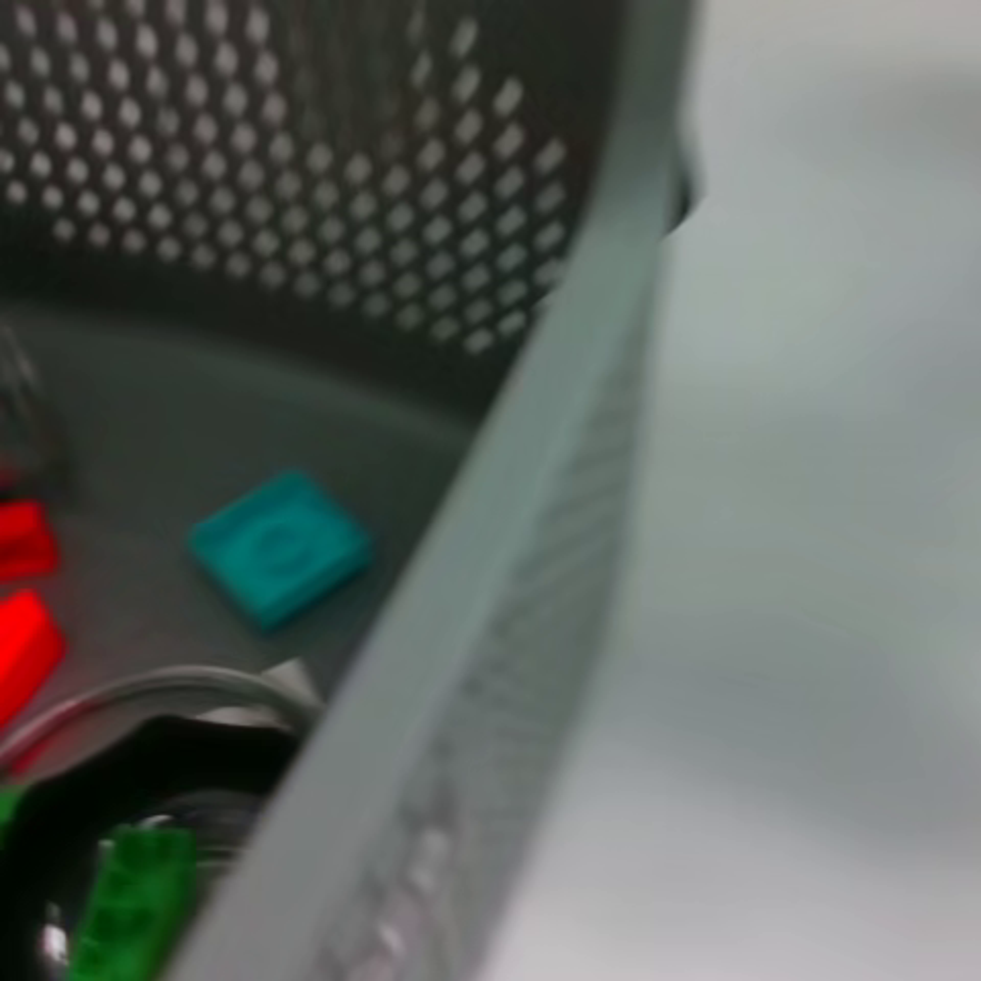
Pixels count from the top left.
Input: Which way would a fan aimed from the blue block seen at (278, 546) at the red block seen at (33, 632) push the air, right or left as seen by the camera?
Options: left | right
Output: left
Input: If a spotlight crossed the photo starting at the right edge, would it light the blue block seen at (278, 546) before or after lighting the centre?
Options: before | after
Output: after
